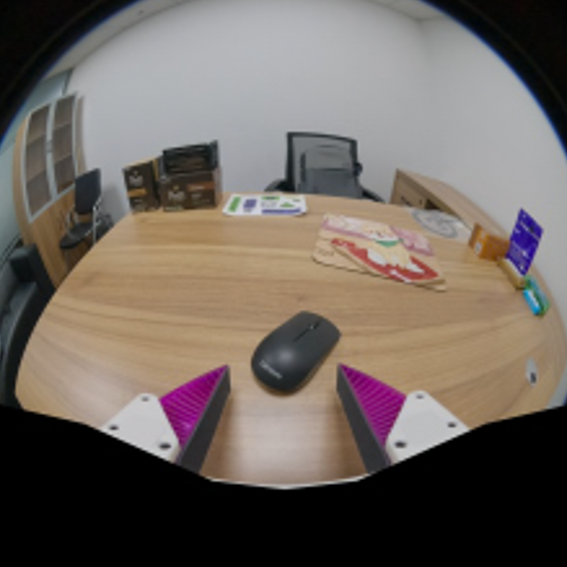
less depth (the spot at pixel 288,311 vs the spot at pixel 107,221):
spot at pixel 288,311
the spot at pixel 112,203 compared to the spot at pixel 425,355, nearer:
spot at pixel 425,355
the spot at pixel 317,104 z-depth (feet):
4.0
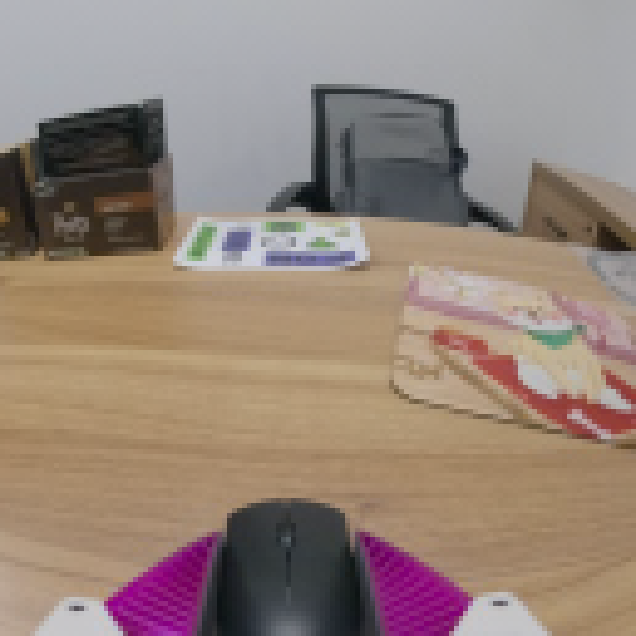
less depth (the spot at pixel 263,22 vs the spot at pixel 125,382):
spot at pixel 125,382
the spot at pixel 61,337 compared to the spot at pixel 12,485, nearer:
spot at pixel 12,485
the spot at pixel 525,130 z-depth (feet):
4.8
